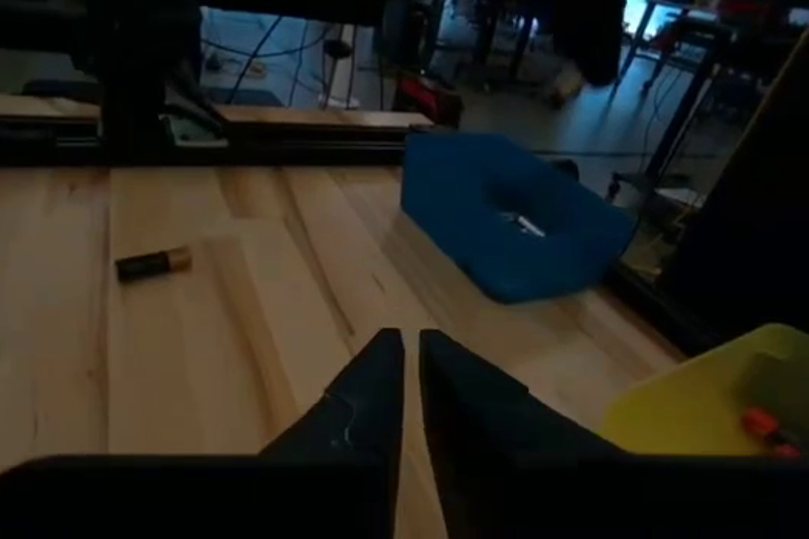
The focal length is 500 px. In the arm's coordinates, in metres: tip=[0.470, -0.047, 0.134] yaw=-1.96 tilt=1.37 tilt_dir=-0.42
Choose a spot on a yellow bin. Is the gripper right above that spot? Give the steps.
Yellow bin: at (775, 370)
Spot straight below the gripper: below the image
Gap right in the image ≈ 0.262 m
Gap up in the image ≈ 0.141 m
Image right, in the arm's axes = (cos(yaw), sin(yaw)) = (cos(-1.96), sin(-1.96)) = (-0.379, -0.925)
Image up, in the arm's axes = (-sin(yaw), cos(yaw)) = (0.925, -0.379)
Move = gap right * image right + gap up * image up = 0.262 * (-0.379, -0.925) + 0.141 * (0.925, -0.379) = (0.031, -0.296) m
Target = tip + move = (0.470, -0.047) + (0.031, -0.296) = (0.501, -0.343) m
Length of the move = sqrt(0.031^2 + (-0.296)^2) = 0.298 m
Lined up (within 0.02 m)? 0.298 >= 0.02, so no
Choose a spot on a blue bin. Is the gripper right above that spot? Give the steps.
Blue bin: at (515, 182)
Spot straight below the gripper: below the image
Gap right in the image ≈ 0.157 m
Gap up in the image ≈ 0.380 m
Image right, in the arm's axes = (cos(yaw), sin(yaw)) = (cos(-1.96), sin(-1.96)) = (-0.379, -0.925)
Image up, in the arm's axes = (-sin(yaw), cos(yaw)) = (0.925, -0.379)
Move = gap right * image right + gap up * image up = 0.157 * (-0.379, -0.925) + 0.380 * (0.925, -0.379) = (0.292, -0.289) m
Target = tip + move = (0.470, -0.047) + (0.292, -0.289) = (0.762, -0.336) m
Length of the move = sqrt(0.292^2 + (-0.289)^2) = 0.411 m
Lined up (within 0.02 m)? 0.411 >= 0.02, so no
